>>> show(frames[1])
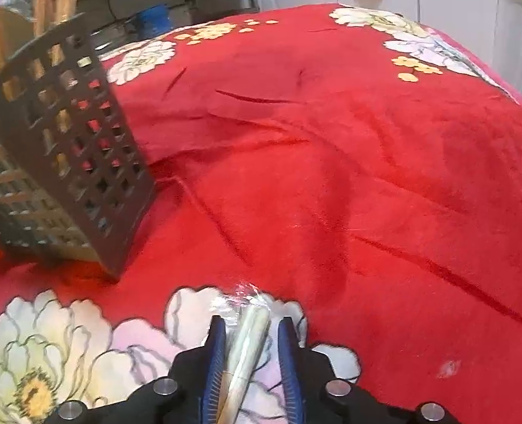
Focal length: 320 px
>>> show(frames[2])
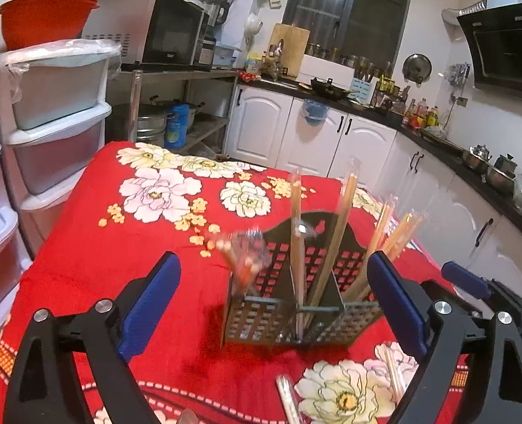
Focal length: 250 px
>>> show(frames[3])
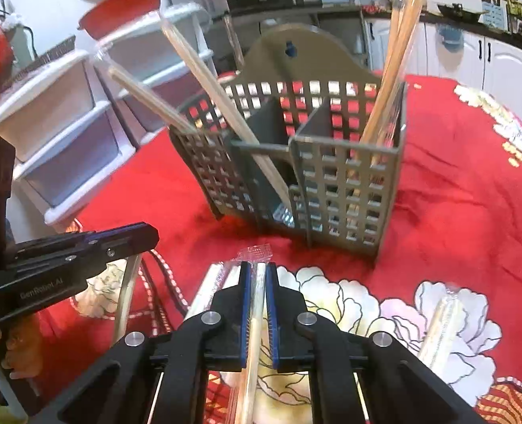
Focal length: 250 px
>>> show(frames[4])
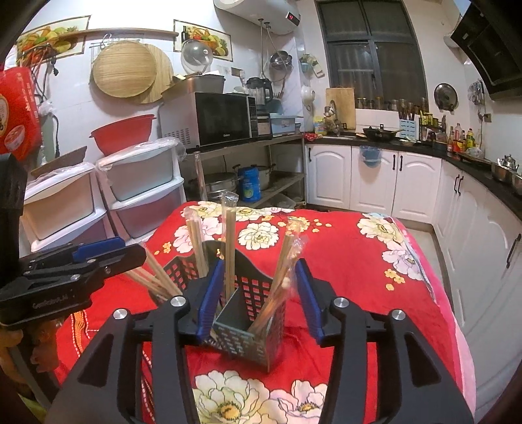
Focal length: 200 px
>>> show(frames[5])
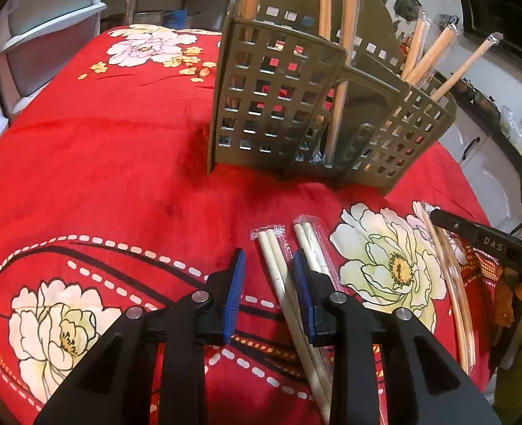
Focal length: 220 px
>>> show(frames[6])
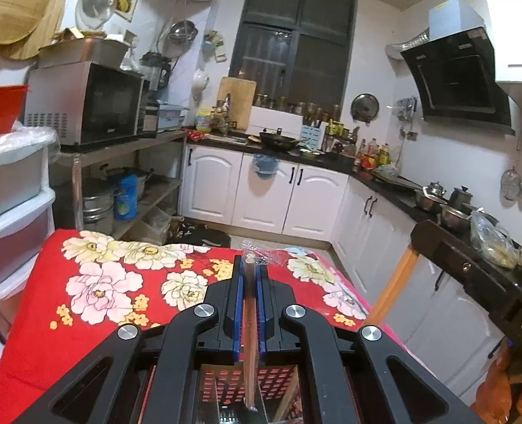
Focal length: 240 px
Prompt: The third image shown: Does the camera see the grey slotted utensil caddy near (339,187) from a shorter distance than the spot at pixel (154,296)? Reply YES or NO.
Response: YES

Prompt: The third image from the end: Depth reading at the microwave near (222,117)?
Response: Measured from the camera, the microwave near (222,117) is 0.889 meters away.

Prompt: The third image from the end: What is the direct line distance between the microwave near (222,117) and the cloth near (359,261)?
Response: The microwave near (222,117) and the cloth near (359,261) are 0.858 meters apart.

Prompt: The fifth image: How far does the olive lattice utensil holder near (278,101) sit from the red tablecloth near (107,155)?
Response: The olive lattice utensil holder near (278,101) lies at a distance from the red tablecloth near (107,155) of about 0.130 meters.

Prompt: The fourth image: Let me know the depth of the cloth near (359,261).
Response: The cloth near (359,261) has a depth from the camera of 0.392 meters.

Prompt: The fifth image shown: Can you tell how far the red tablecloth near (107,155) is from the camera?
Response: The distance from the camera to the red tablecloth near (107,155) is 0.133 meters.

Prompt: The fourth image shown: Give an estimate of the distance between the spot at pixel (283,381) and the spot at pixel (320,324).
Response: Going straight from the spot at pixel (283,381) to the spot at pixel (320,324) covers 0.221 meters.

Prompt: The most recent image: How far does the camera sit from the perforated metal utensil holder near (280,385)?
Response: From the lens, the perforated metal utensil holder near (280,385) is about 0.257 meters away.

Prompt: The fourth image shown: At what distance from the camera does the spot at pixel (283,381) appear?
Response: The spot at pixel (283,381) appears at a camera distance of 0.196 meters.

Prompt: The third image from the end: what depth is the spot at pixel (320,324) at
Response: The spot at pixel (320,324) sits 0.067 meters from the camera.

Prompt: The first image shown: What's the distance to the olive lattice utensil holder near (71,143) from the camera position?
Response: From the look of it, the olive lattice utensil holder near (71,143) is 0.122 meters from the camera.

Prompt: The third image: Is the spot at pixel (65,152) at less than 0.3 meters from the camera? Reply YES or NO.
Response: NO

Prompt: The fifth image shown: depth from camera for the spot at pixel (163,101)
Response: The depth of the spot at pixel (163,101) is 0.186 meters.

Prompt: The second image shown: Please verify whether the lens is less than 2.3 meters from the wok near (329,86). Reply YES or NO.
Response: YES

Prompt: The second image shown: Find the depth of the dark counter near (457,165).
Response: From where the picture was taken, the dark counter near (457,165) is about 0.886 meters away.

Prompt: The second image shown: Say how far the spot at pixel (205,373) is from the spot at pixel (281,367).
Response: Between the spot at pixel (205,373) and the spot at pixel (281,367), the distance is 0.087 meters.

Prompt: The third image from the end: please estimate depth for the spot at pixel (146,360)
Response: The spot at pixel (146,360) sits 0.218 meters from the camera.

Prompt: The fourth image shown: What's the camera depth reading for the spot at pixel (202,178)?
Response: The spot at pixel (202,178) is at a depth of 0.824 meters.

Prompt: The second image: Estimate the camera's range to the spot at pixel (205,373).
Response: The estimated depth of the spot at pixel (205,373) from the camera is 0.228 meters.

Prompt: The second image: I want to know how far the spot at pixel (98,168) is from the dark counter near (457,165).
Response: The direct distance between the spot at pixel (98,168) and the dark counter near (457,165) works out to 1.345 meters.

